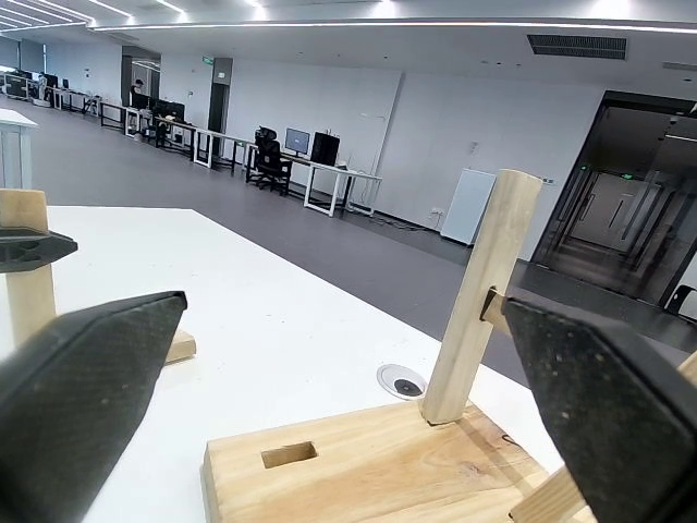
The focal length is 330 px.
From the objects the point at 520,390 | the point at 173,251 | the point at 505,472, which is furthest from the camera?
the point at 173,251

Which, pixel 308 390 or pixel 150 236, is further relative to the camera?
pixel 150 236

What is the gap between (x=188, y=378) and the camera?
28.3 centimetres

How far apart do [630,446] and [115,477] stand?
24.6 cm

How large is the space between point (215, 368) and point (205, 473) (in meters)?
0.11

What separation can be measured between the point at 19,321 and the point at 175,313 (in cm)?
21.9

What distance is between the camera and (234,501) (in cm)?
17.6

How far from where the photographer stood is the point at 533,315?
0.08 metres

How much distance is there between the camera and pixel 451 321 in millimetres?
269

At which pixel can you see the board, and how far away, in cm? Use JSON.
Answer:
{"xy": [371, 467], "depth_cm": 21.9}

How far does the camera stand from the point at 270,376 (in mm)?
312

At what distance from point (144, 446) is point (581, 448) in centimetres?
24.6

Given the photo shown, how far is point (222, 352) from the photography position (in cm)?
32.7

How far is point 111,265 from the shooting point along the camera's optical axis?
43.5 cm

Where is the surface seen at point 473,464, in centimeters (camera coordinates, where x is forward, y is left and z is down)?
(24.4, -9.3, 13.6)

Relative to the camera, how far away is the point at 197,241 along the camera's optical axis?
0.60 metres

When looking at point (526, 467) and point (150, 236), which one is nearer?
point (526, 467)

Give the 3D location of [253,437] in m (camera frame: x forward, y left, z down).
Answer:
(0.219, 0.062, 0.104)
